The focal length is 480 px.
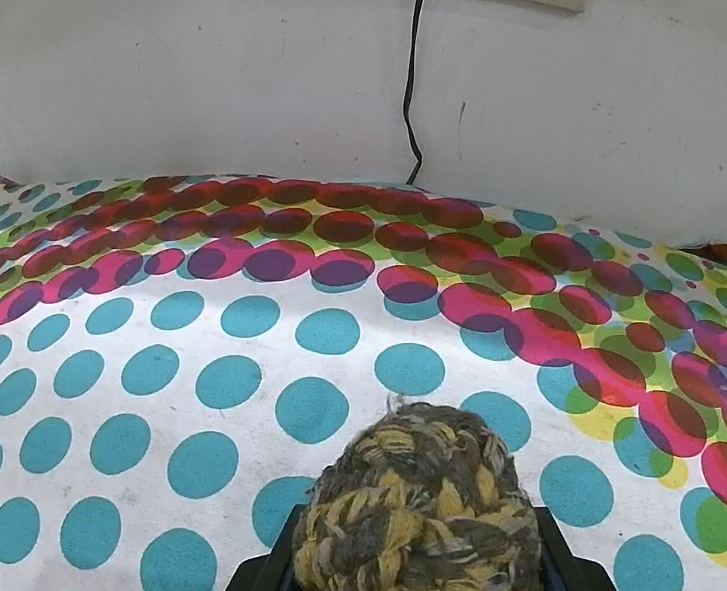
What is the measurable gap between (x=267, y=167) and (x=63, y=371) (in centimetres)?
17.4

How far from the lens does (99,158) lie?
313 mm

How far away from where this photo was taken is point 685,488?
0.12m

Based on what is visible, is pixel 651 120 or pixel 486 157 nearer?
pixel 651 120

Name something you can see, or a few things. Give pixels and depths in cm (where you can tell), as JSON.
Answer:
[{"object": "woven yellow-and-grey rope ball", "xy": [422, 537]}, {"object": "dotted tablecloth", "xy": [111, 451], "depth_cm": 14.0}]

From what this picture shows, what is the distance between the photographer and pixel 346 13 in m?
0.22

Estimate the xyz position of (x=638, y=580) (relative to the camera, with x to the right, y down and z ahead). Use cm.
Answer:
(7.7, 7.7, 9.9)

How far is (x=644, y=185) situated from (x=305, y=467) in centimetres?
22.8

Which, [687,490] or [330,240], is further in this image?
[330,240]

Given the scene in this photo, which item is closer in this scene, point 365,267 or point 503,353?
point 503,353

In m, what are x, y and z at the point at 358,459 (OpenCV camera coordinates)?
(-0.001, 0.032, 0.089)

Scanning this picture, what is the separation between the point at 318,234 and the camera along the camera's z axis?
0.766ft

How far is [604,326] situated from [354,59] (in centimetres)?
18.3

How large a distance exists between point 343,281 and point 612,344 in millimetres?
114

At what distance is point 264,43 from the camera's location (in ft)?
0.79

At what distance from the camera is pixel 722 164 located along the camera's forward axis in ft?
0.67

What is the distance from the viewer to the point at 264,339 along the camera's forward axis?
17.8cm

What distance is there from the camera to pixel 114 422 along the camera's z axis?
150mm
